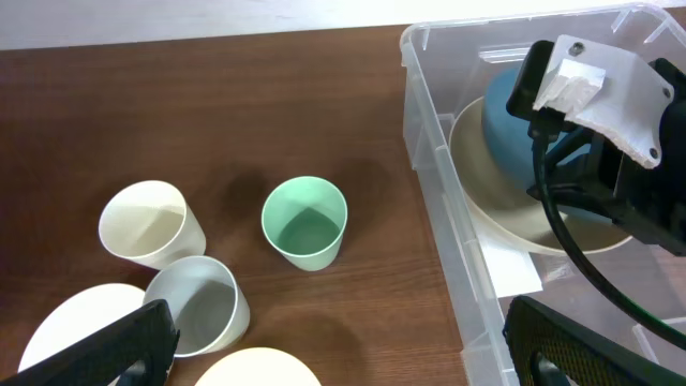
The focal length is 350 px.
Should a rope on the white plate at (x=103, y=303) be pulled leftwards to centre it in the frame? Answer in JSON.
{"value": "no"}
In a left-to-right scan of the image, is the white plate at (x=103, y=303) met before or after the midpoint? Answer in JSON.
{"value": "before"}
